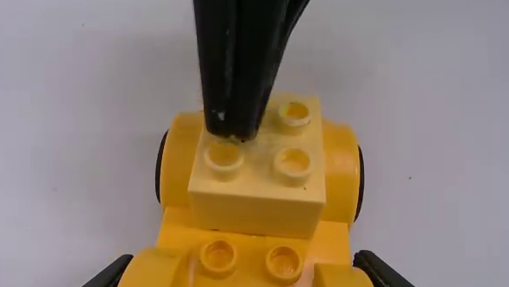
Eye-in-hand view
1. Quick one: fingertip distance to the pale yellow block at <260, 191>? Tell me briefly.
Distance is 30 millimetres.
